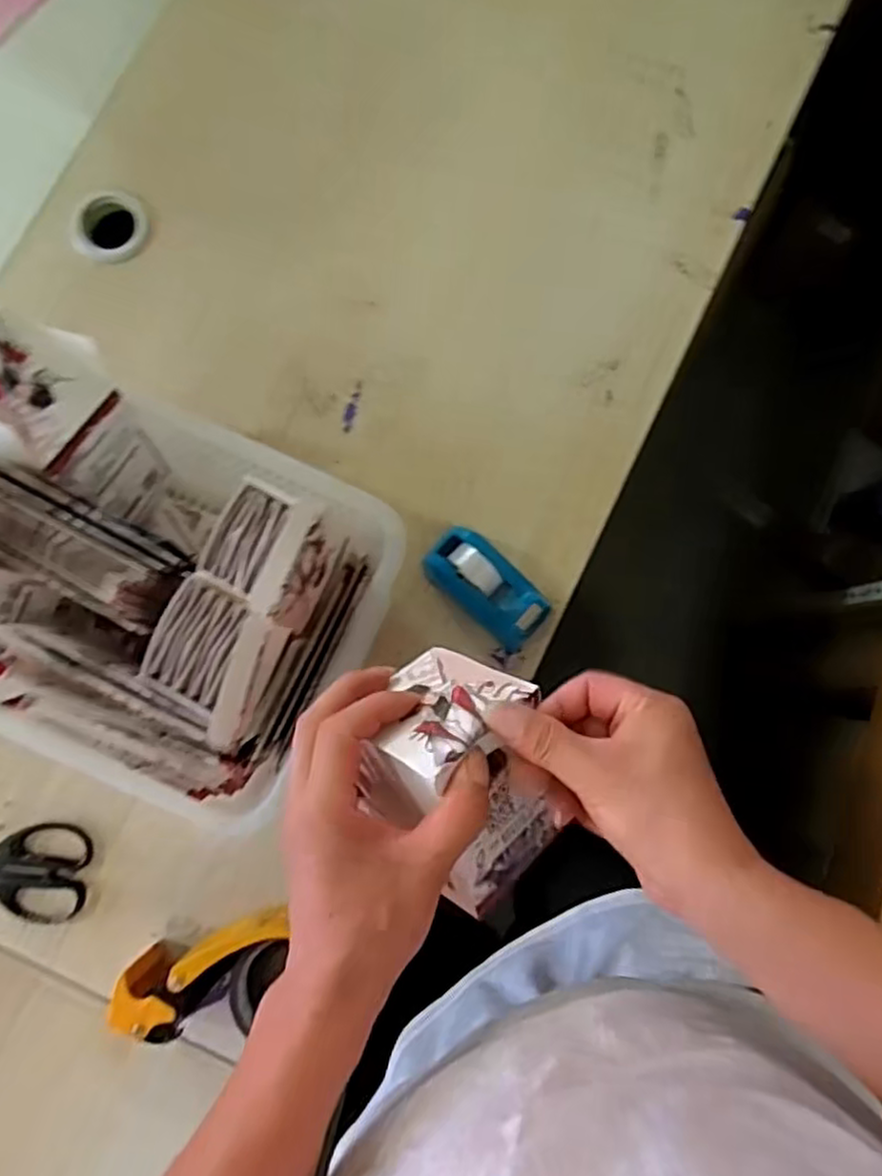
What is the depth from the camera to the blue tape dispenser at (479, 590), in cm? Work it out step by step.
Opposite edges: (437, 540), (535, 632)
Physical size across the view: about 11.5 cm
Size in pixels = sqrt((535 - 437)^2 + (632 - 540)^2) = 134 px
Focal length: about 710 px
Distance from the camera = focal length * physical size / size in pixels = 710 * 11.5 / 134 = 60.9 cm
